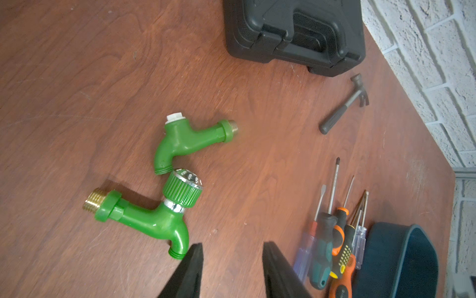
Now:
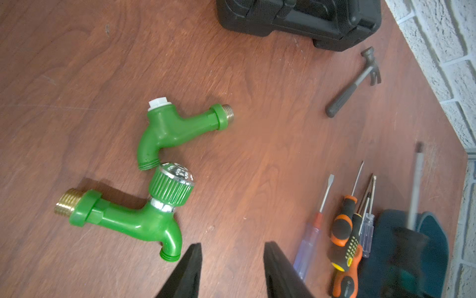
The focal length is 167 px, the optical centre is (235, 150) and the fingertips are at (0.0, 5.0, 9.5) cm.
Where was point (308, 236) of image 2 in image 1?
[304, 244]
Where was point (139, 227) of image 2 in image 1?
[153, 225]
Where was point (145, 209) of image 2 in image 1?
[159, 209]
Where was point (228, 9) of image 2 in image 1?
[236, 41]
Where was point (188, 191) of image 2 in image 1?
[197, 194]
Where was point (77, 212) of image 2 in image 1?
[102, 209]
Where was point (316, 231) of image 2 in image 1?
[311, 239]
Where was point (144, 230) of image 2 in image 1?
[157, 228]
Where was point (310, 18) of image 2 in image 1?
[304, 50]
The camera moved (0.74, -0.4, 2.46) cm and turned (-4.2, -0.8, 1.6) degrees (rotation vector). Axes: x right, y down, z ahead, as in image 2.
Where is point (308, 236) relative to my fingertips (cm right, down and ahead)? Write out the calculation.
Match in image 1: (304, 244)
Lens distortion: small
Without the rotation = (304, 244) rotated by (4.2, 0.8, -1.6) degrees = (306, 227)
Shift in y = 227 - 236 = -9 px, too small to triangulate
Estimated depth: about 26.7 cm
Right of the camera: about 11.7 cm
Down from the camera: about 12.9 cm
Offset = (right, down, depth) - fingertips = (11.7, 12.9, 26.7) - (0.0, 5.0, 9.5) = (11.7, 7.9, 17.2) cm
Between the fingers? no
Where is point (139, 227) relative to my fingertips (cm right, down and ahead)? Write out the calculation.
Match in image 1: (153, 225)
Lens distortion: small
Without the rotation = (153, 225) rotated by (4.2, 0.8, -1.6) degrees = (160, 212)
Shift in x = 160 - 139 = 21 px
Pixels from centre = 160 - 235 = -75 px
Depth = (focal length * move right - pixels from centre * move ahead) / shift = (167 * 0.74 - (-75) * 2.46) / 21 = (123.58 - (-184.5)) / 21 = 308.08 / 21 = 14.7 cm
Right of the camera: about -8.5 cm
Down from the camera: about 6.3 cm
Offset = (right, down, depth) - fingertips = (-8.5, 6.3, 14.7) - (0.0, 5.0, 9.5) = (-8.5, 1.3, 5.2) cm
Between the fingers? no
